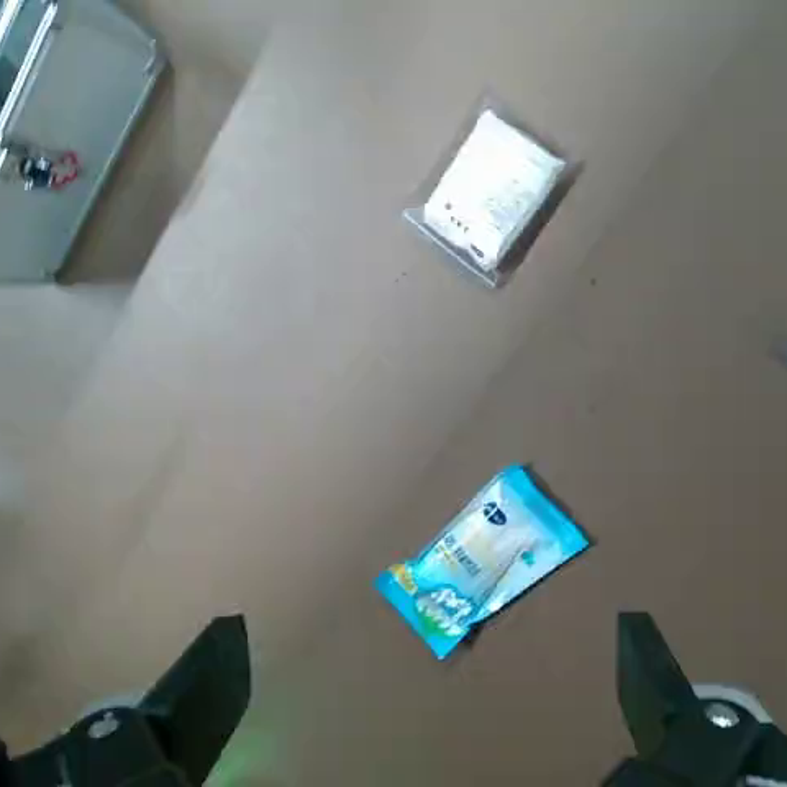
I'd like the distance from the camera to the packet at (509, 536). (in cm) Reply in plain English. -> Roughly 54.6 cm.
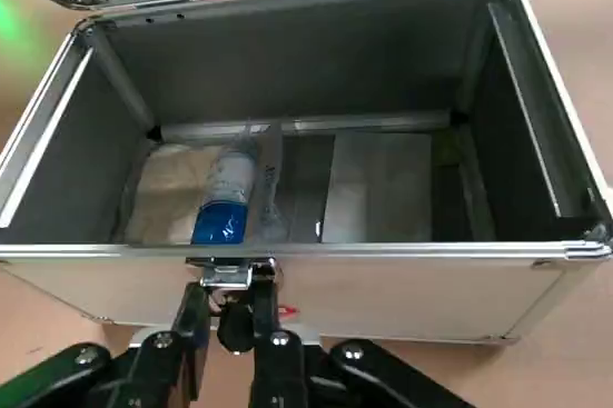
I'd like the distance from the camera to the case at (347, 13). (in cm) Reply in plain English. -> Roughly 24.6 cm.
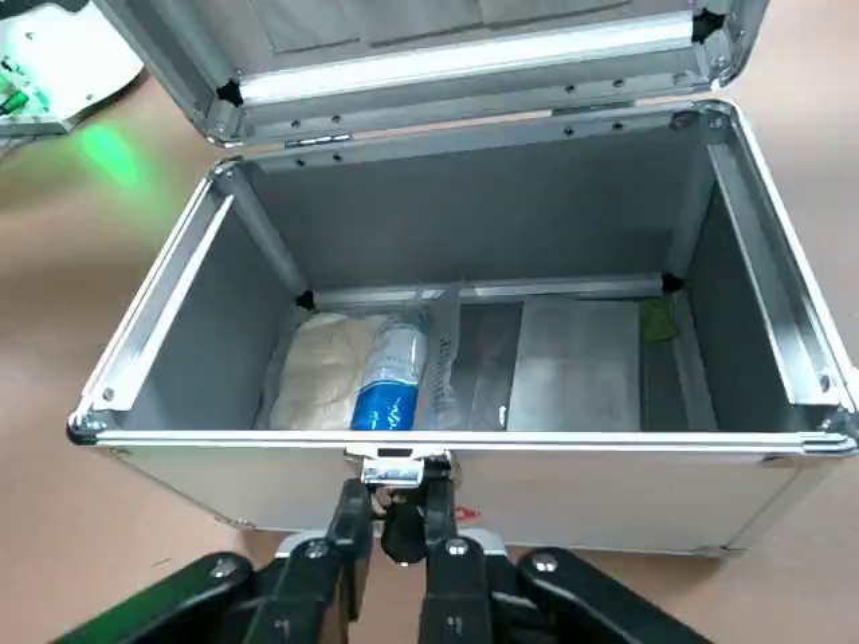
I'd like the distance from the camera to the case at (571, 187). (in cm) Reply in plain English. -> Roughly 25.9 cm.
